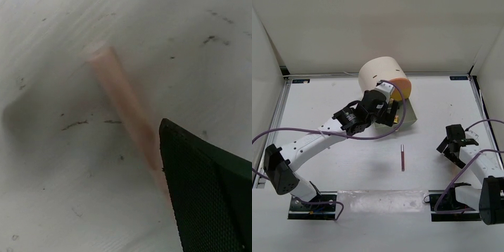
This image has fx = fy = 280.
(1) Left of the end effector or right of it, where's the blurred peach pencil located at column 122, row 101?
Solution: right
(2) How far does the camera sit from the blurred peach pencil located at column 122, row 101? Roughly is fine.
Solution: 15 cm
